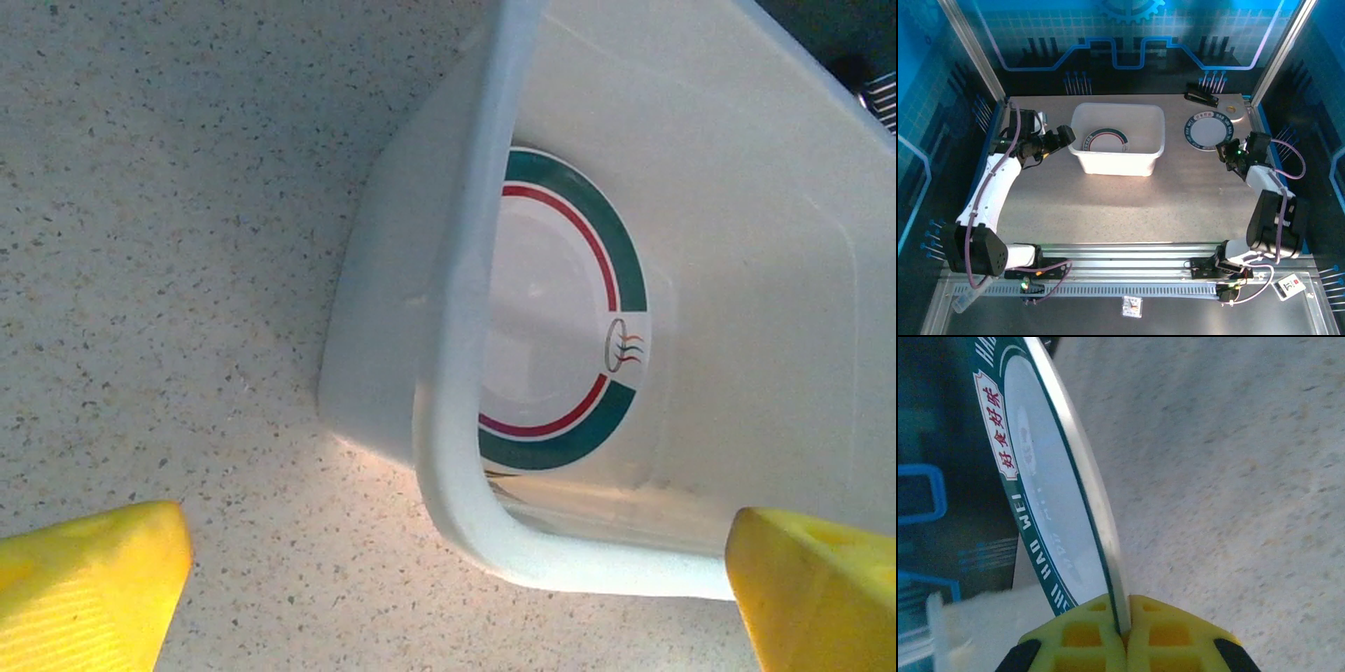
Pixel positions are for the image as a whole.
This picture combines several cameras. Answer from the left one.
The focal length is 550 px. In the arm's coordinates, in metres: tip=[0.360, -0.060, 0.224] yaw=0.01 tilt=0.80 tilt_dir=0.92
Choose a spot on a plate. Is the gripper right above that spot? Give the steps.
Plate: pixel (560, 321)
Where the gripper would land: (231, 449)
Error right in the image: about 0.176 m
Error up in the image: about 0.074 m
Image right, in the arm's axes = (cos(yaw), sin(yaw)) = (cos(0.01), sin(0.01)) = (1.000, 0.010)
Image up, in the arm's axes = (-sin(yaw), cos(yaw)) = (-0.010, 1.000)
Move = error right * image right + error up * image up = 0.176 * (1.000, 0.010) + 0.074 * (-0.010, 1.000) = (0.175, 0.076) m
Goal = tip + move = (0.360, -0.060) + (0.175, 0.076) = (0.535, 0.016) m
Distance to move = sqrt(0.175^2 + 0.076^2) = 0.191 m
Lined up (within 0.02 m)? 0.191 >= 0.02, so no
